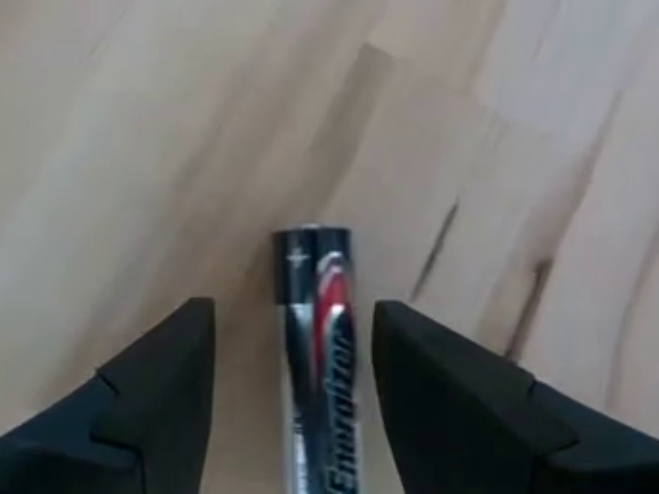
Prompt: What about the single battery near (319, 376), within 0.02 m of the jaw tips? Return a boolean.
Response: true

